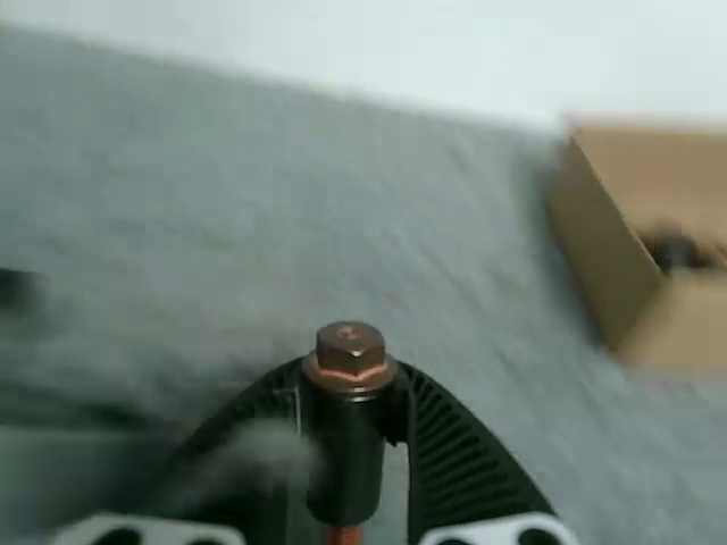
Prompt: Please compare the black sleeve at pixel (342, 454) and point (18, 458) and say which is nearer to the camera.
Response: The black sleeve at pixel (342, 454).

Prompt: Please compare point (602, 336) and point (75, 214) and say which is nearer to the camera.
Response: Point (602, 336).

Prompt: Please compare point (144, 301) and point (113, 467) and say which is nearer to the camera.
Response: Point (113, 467).

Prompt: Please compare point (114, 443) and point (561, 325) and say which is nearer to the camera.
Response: Point (114, 443).

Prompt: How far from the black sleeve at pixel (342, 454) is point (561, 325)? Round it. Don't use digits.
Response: Sixteen centimetres.

